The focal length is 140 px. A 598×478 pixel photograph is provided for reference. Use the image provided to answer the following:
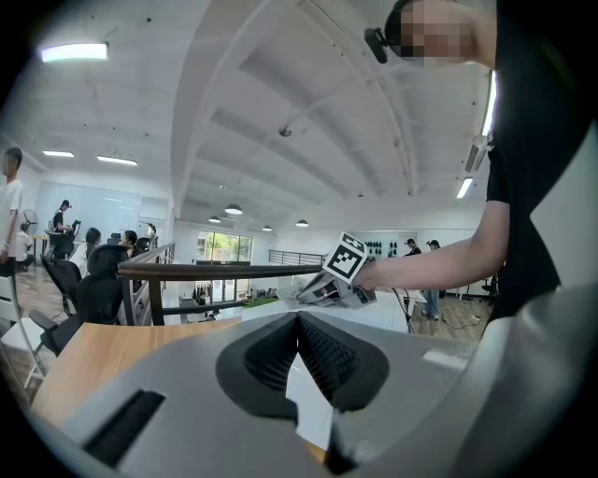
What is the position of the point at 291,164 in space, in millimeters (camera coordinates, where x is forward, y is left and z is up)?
(3886, 244, 2237)

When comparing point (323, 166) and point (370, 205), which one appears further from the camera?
point (370, 205)

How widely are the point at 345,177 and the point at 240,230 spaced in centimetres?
519.6

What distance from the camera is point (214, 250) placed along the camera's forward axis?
6.576 meters

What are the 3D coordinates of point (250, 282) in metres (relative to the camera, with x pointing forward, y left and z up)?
(8.455, 3.048, -2.666)

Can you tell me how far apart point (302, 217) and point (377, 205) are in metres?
3.352

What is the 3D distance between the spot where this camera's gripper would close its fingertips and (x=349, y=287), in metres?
0.189

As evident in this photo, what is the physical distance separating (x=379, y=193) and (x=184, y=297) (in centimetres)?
1002.2

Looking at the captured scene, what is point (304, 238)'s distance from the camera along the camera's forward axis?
635.3 cm

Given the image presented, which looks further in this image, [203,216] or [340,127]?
[203,216]

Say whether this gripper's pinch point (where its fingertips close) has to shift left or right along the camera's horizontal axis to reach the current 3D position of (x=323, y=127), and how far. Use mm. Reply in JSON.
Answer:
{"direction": "right", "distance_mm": 463}

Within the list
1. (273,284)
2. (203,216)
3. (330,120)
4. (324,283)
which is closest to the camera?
(324,283)

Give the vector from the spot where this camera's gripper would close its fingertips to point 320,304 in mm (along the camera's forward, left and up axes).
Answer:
(229, -47, -111)

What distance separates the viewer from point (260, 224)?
22.835ft

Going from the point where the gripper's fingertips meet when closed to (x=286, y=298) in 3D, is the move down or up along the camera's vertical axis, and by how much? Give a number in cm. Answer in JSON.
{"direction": "down", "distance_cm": 9.7}

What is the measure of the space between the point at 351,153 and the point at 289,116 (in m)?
1.846

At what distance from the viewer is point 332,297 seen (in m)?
0.309

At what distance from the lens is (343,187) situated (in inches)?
200.89

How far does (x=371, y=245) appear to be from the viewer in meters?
5.369

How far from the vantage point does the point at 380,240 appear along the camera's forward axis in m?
5.187

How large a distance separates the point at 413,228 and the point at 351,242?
5.523m

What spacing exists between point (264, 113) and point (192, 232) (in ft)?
21.322

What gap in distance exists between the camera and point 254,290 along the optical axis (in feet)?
27.633

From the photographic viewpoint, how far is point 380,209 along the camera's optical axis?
489.4cm

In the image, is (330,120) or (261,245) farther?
(261,245)

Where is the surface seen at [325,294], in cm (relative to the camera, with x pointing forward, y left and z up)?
(29.6, -5.8, -12.0)

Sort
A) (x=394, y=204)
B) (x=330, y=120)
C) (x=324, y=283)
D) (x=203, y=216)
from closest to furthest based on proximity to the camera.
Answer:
(x=324, y=283)
(x=330, y=120)
(x=394, y=204)
(x=203, y=216)
